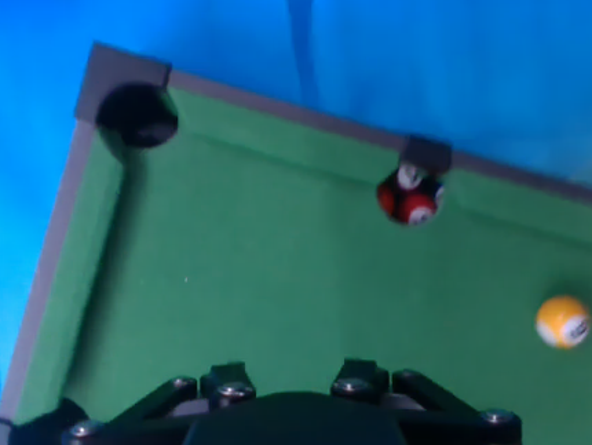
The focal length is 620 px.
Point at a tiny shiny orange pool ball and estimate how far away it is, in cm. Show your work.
Pixel: (562, 317)
Edges: (536, 322), (589, 322)
Size in the image = 589 - 536 = 53 px
True size ≈ 2.6 cm
Distance = focal length * true size / size in the image = 620 * 2.6 / 53 = 30.4 cm
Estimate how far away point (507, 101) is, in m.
0.375
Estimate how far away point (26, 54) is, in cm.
36.5
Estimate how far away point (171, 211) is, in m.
0.320
